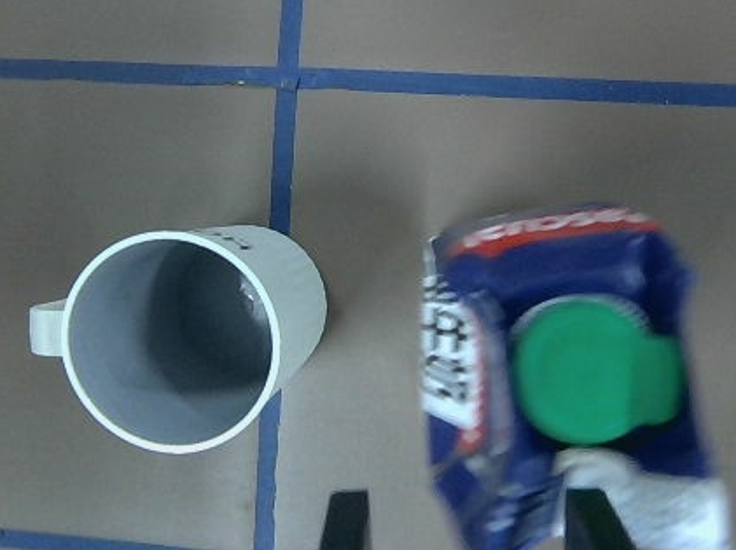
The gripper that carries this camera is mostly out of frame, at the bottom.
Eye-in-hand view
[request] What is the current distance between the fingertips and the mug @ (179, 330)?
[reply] About 10.2 in.
